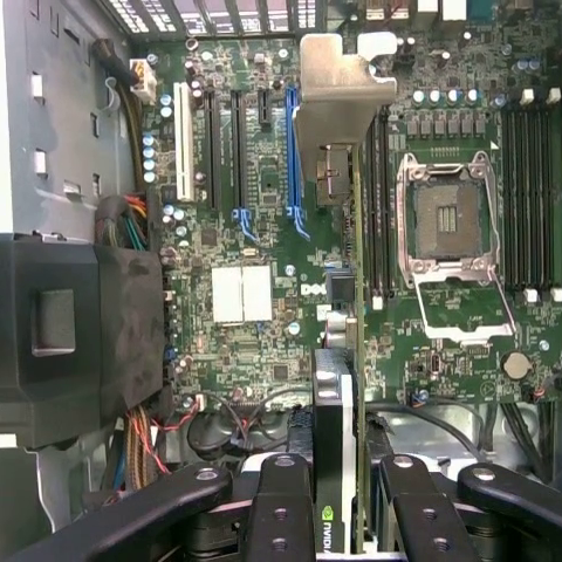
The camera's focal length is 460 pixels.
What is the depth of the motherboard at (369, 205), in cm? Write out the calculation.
Actual size ≈ 30.7 cm
Edge pixels: (158, 210), (561, 201)
Apparent size = √((561 - 158)² + (210 - 201)²) = 403 px
Distance = focal length · actual size / apparent size = 460 · 30.7 / 403 = 35.0 cm
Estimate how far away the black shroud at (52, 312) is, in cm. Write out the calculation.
Actual size ≈ 9.8 cm
Edge pixels: (52, 241), (52, 443)
Apparent size = 443 - 241 = 202 px
Distance = focal length · actual size / apparent size = 460 · 9.8 / 202 = 22.3 cm
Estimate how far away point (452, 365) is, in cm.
35.7
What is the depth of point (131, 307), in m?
0.278
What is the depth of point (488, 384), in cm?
35.7
